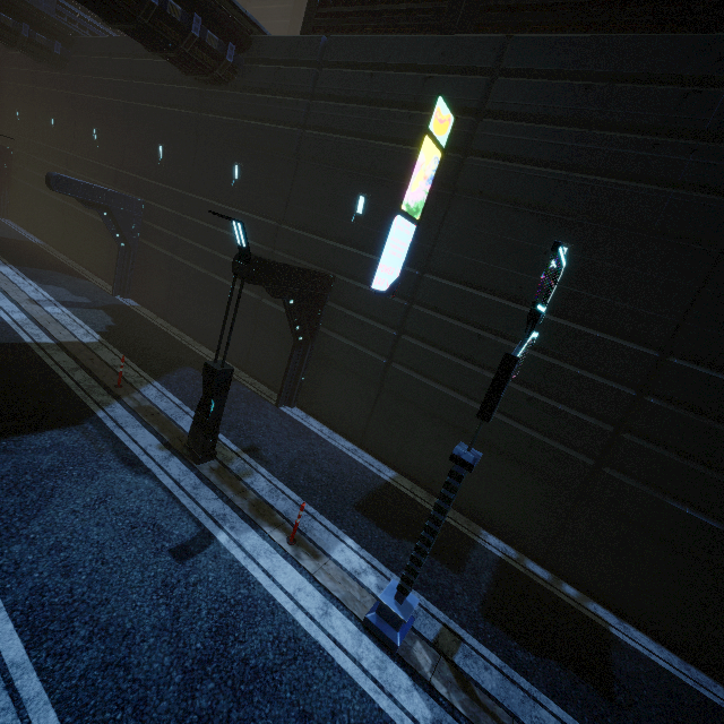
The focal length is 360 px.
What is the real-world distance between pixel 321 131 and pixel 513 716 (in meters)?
15.2

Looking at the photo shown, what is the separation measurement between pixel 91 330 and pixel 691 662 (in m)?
19.9

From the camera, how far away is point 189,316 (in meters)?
16.6

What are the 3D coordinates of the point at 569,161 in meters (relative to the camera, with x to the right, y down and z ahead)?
(4.80, -4.65, 8.38)

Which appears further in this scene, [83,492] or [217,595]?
[83,492]

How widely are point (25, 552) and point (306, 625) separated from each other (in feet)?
14.7

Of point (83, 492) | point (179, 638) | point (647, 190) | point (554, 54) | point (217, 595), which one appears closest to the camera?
point (179, 638)

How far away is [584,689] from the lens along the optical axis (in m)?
6.45

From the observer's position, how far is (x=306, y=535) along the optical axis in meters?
7.72

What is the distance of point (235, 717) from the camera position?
453 centimetres

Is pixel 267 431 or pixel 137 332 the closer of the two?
pixel 267 431

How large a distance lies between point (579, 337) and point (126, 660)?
1005cm

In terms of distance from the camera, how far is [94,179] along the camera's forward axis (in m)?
20.3

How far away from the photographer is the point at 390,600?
6137 mm

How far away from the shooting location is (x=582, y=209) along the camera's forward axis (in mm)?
8312

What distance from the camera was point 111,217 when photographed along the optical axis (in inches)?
661

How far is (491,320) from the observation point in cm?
950

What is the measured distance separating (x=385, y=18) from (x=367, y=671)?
640 inches

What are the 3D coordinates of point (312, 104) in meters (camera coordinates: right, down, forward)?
(-1.64, -8.55, 12.03)

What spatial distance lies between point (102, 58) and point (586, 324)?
1021 inches

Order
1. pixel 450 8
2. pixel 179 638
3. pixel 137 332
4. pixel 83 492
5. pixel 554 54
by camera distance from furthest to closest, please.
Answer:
pixel 137 332 > pixel 450 8 > pixel 554 54 > pixel 83 492 > pixel 179 638

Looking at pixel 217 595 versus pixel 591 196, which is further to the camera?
pixel 591 196

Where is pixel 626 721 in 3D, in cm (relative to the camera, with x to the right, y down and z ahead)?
(449, 611, 616)
